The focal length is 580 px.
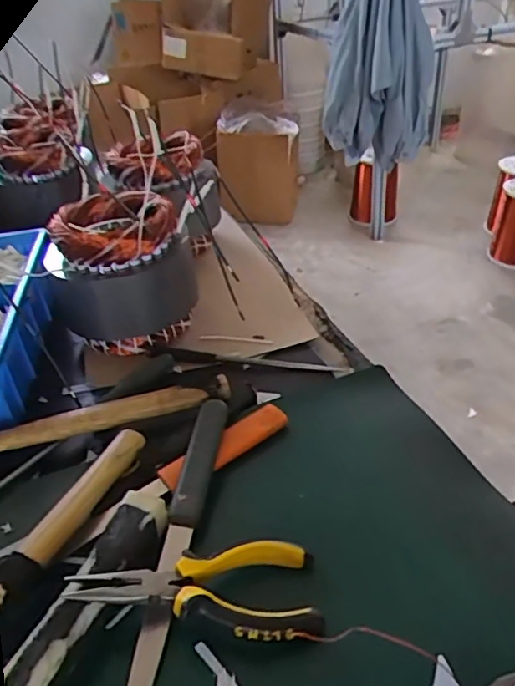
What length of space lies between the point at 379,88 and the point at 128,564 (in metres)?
2.29

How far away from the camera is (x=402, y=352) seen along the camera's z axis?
1.95 meters

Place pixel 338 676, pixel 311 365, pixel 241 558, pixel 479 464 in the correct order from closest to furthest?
pixel 338 676, pixel 241 558, pixel 311 365, pixel 479 464

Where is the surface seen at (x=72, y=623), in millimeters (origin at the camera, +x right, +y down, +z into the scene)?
(-111, 168, 350)

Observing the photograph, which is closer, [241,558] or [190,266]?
[241,558]

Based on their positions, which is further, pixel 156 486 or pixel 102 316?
pixel 102 316

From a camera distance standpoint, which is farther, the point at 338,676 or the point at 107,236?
the point at 107,236

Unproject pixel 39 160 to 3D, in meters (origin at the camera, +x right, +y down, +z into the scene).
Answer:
(-0.310, -0.261, 0.827)

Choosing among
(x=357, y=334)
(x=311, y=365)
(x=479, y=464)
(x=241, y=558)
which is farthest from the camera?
(x=357, y=334)

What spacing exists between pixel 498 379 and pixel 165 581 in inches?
63.57

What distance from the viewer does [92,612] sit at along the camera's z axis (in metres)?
0.35

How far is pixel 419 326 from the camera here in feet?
6.73

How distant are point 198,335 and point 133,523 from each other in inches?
11.04

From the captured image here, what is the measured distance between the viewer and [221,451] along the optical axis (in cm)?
48.1

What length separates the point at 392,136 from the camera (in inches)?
94.02

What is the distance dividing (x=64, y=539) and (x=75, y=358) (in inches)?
11.32

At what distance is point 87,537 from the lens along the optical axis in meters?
0.43

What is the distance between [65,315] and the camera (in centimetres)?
59.2

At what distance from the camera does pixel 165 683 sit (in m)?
0.35

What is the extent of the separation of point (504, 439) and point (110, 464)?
4.535 ft

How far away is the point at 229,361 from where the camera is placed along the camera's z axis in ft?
1.97

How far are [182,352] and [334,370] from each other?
0.16 meters

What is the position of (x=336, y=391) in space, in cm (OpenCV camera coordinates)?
(7.3, 4.5, 53.9)
